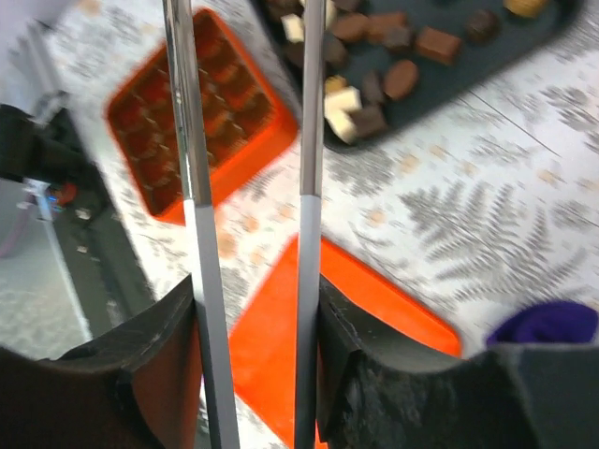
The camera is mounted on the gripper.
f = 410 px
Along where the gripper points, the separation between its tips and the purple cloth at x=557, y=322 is 5.8cm.
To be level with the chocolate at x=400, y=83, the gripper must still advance 26.1cm.
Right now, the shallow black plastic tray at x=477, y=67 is 33.1cm from the gripper tips.
